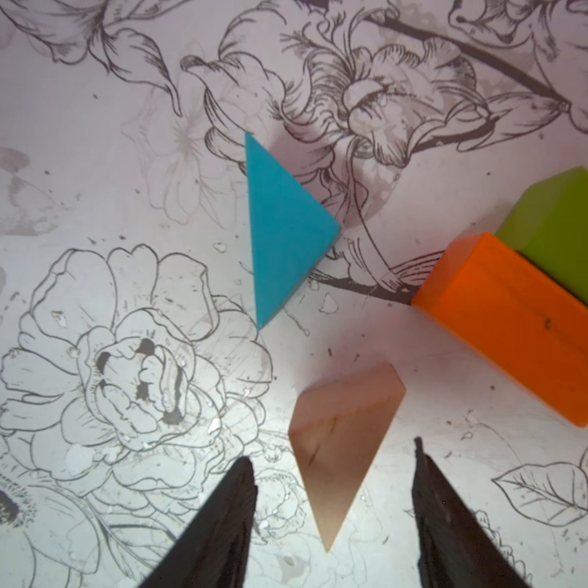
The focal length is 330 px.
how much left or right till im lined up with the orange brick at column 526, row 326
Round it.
It's 0.06 m right.
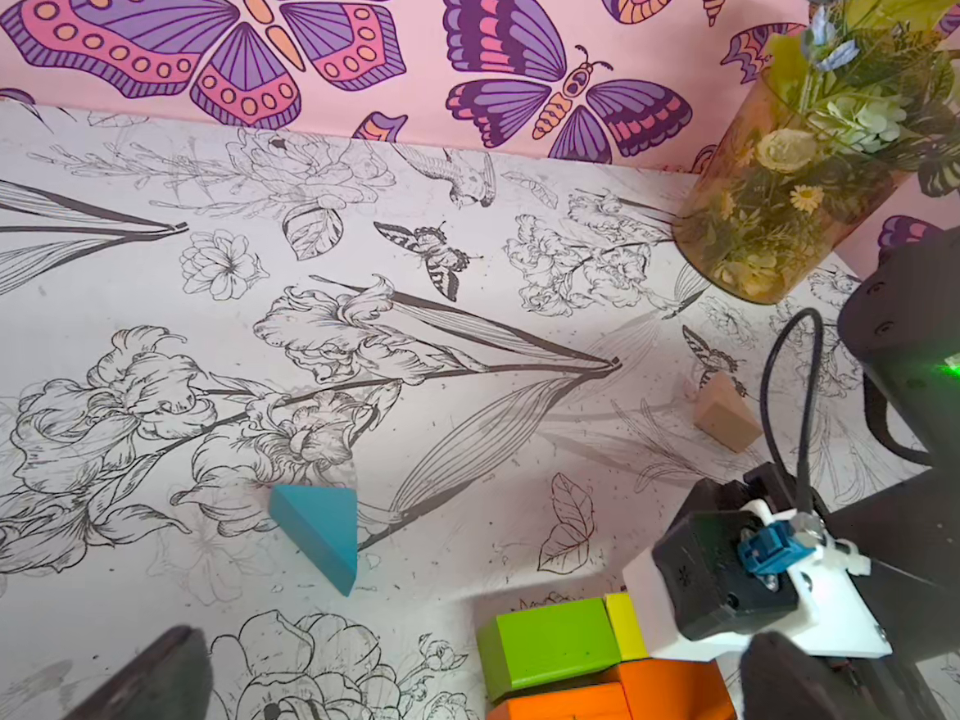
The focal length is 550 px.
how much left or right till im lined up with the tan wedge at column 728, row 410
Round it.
It's 0.19 m right.
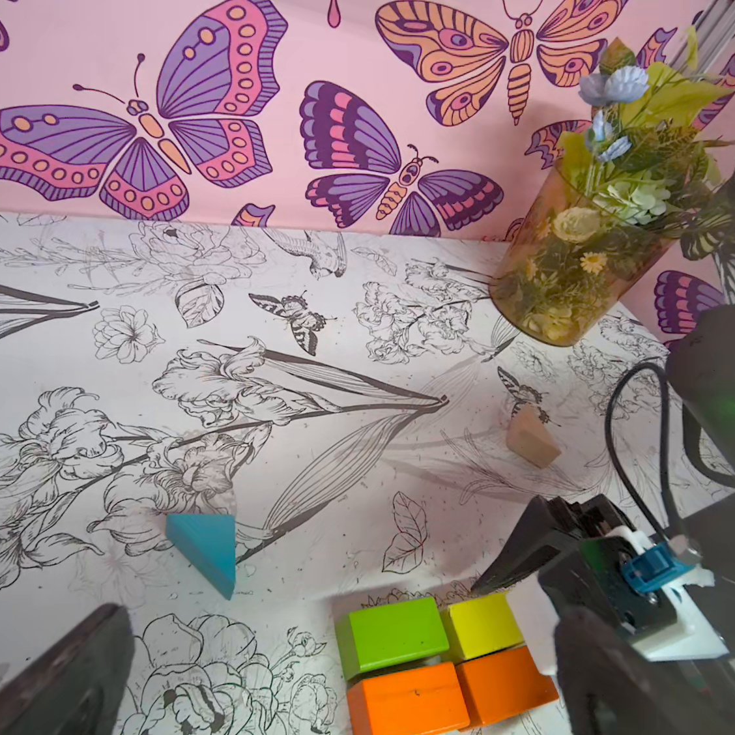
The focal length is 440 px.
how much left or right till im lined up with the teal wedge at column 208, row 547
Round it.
It's 0.08 m left.
